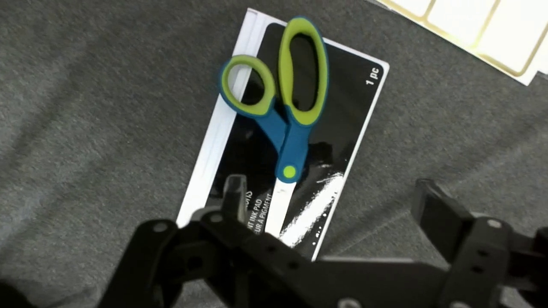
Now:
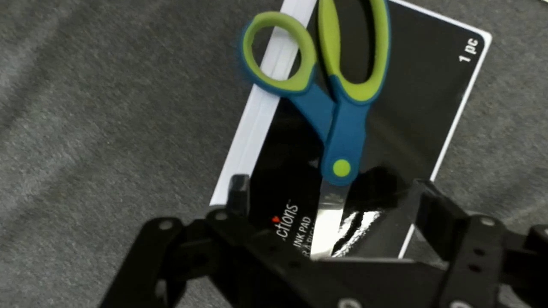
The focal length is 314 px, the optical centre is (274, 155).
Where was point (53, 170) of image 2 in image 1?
[83, 163]
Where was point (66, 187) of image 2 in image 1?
[93, 176]
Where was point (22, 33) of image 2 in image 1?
[55, 51]
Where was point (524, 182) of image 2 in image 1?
[436, 174]
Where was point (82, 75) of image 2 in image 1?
[106, 88]
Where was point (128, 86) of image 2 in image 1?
[144, 98]
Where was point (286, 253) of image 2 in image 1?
on the gripper
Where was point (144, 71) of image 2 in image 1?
[157, 86]
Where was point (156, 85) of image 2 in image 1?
[166, 97]
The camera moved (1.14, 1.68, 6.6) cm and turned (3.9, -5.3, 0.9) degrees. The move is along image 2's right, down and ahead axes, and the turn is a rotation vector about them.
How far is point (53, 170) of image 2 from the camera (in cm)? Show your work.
In image 1: (83, 163)
Lens distortion: small
With the camera's turn undone = (83, 163) rotated by (-3.9, 5.3, -0.9) degrees = (120, 186)
Disparity in x = 120 − 53 = 67 px
Pixels from centre = 120 − 274 = -154 px
Depth = (focal length × move right − pixels from centre × move ahead) / disparity = (314 × 1.14 − (-154) × 6.6) / 67 = (357.96 − (-1016.4)) / 67 = 1374.36 / 67 = 20.5 cm
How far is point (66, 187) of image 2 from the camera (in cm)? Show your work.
In image 1: (93, 176)
Lens distortion: small
With the camera's turn undone = (93, 176) rotated by (-3.9, 5.3, -0.9) degrees = (129, 199)
Disparity in x = 129 − 66 = 63 px
Pixels from centre = 129 − 274 = -145 px
Depth = (focal length × move right − pixels from centre × move ahead) / disparity = (314 × 1.14 − (-145) × 6.6) / 63 = (357.96 − (-957)) / 63 = 1314.96 / 63 = 20.9 cm
